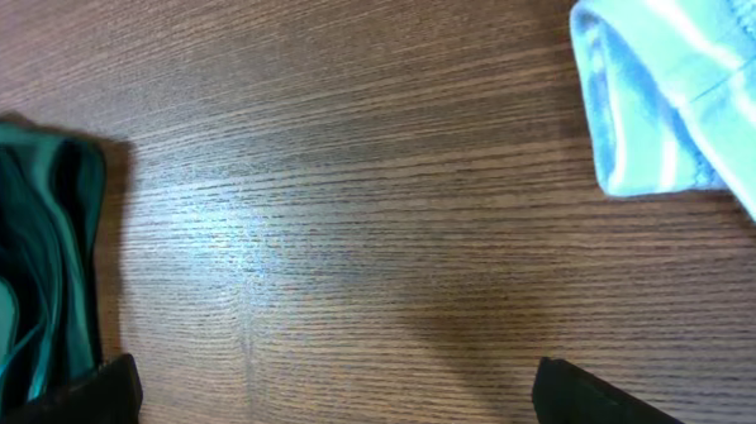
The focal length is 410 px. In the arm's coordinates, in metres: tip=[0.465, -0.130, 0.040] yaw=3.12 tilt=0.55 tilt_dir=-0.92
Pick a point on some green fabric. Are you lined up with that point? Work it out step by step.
Green fabric: pixel (25, 175)
Going straight down, the gripper lands at: (399, 327)
Error right in the picture ≈ -0.162 m
Error up in the picture ≈ 0.057 m
Picture right, in the arm's axes = (cos(yaw), sin(yaw)) = (cos(3.12), sin(3.12)) = (-1.000, 0.022)
Picture up, in the arm's axes = (-sin(yaw), cos(yaw)) = (-0.022, -1.000)
Move = error right × picture right + error up × picture up = -0.162 × (-1.000, 0.022) + 0.057 × (-0.022, -1.000) = (0.161, -0.061) m
New position = tip + move = (0.465, -0.130) + (0.161, -0.061) = (0.626, -0.191) m
Distance to move = √(0.161² + (-0.061)²) = 0.172 m
Lined up (within 0.02 m)? 0.172 ≥ 0.02, so no
